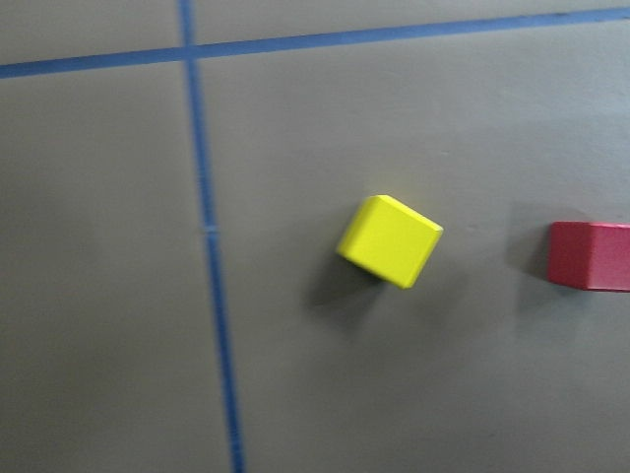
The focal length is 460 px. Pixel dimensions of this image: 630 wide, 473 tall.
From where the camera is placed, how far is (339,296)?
324mm

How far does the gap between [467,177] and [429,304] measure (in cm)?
9.4

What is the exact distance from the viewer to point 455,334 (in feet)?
1.09

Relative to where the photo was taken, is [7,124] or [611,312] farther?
[611,312]

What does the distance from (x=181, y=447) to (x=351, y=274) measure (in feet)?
0.56

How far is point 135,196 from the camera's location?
30.7cm

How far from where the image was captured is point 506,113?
328mm

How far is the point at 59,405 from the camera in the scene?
31.0 centimetres

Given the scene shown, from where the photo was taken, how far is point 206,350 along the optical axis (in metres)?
0.32

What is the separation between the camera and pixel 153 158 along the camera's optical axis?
0.31 meters

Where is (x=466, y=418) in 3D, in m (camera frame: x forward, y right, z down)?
(0.339, 0.112, 0.133)

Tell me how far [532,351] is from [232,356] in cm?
22.0

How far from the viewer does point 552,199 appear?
0.34 meters

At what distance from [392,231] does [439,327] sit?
0.09 meters

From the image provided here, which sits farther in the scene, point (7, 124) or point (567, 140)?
point (567, 140)

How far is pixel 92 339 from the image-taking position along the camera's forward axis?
31.0 centimetres

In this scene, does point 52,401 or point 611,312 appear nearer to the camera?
point 52,401

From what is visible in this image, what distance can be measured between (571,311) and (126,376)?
324 millimetres

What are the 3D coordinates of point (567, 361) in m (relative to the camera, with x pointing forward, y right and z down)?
(0.343, 0.189, 0.092)

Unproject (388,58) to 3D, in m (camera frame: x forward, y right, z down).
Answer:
(0.318, 0.051, -0.125)

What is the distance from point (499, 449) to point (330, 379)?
14.1cm
